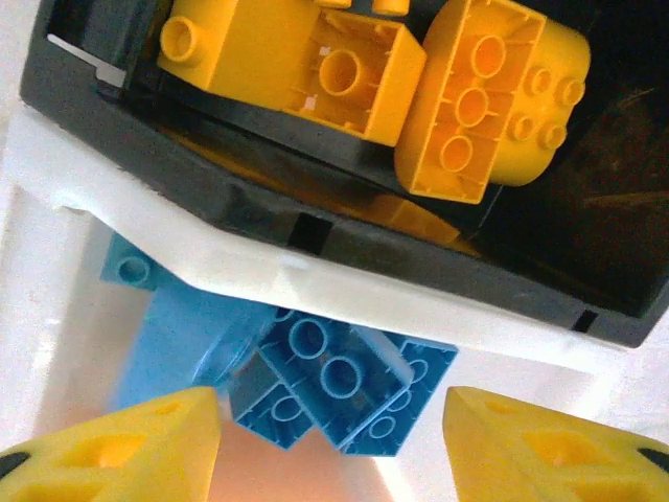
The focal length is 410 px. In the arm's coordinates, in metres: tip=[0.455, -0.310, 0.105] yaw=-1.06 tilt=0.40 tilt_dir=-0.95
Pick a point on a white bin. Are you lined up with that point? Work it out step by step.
White bin: pixel (157, 230)
Spot straight below the gripper: (281, 320)
Error right in the picture ≈ -0.031 m
Error up in the picture ≈ 0.044 m
Picture right, in the arm's axes = (cos(yaw), sin(yaw)) = (cos(-1.06), sin(-1.06)) = (0.489, -0.872)
Picture up, in the arm's axes = (-sin(yaw), cos(yaw)) = (0.872, 0.489)
Move = error right * picture right + error up * picture up = -0.031 * (0.489, -0.872) + 0.044 * (0.872, 0.489) = (0.023, 0.049) m
New position = tip + move = (0.455, -0.310) + (0.023, 0.049) = (0.478, -0.261) m
Distance to move = sqrt(0.023^2 + 0.049^2) = 0.054 m
Lined up (within 0.02 m)? 0.054 >= 0.02, so no
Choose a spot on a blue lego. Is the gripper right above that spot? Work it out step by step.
Blue lego: pixel (335, 382)
Spot straight below the gripper: (281, 320)
Error right in the picture ≈ 0.012 m
Error up in the picture ≈ -0.018 m
Picture right, in the arm's axes = (cos(yaw), sin(yaw)) = (cos(-1.06), sin(-1.06)) = (0.489, -0.872)
Picture up, in the arm's axes = (-sin(yaw), cos(yaw)) = (0.872, 0.489)
Move = error right * picture right + error up * picture up = 0.012 * (0.489, -0.872) + (-0.018) * (0.872, 0.489) = (-0.010, -0.019) m
New position = tip + move = (0.455, -0.310) + (-0.010, -0.019) = (0.445, -0.329) m
Distance to move = sqrt((-0.010)^2 + (-0.019)^2) = 0.021 m
Lined up (within 0.02 m)? 0.021 >= 0.02, so no
